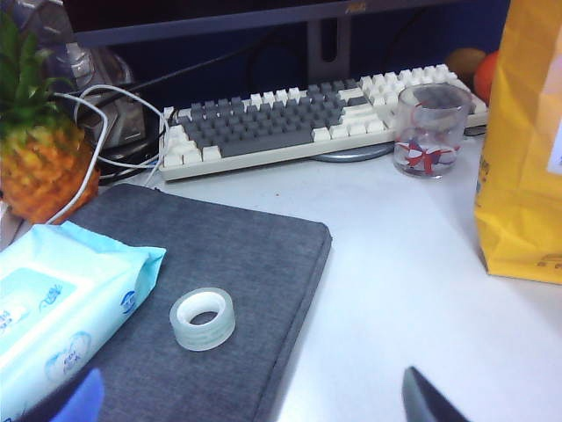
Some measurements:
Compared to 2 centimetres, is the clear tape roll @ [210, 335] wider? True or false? True
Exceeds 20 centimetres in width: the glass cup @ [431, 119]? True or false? False
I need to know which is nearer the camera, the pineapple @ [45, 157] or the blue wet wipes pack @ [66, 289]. blue wet wipes pack
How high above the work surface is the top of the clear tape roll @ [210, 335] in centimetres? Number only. 4
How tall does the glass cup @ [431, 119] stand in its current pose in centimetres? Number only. 8
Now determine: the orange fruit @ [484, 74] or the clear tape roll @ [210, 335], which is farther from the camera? orange fruit
